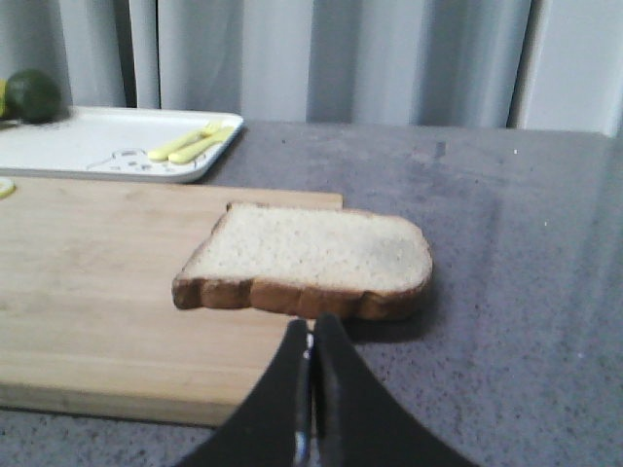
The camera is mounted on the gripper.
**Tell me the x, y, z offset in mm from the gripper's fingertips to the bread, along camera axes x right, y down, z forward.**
(19, -8, 160)

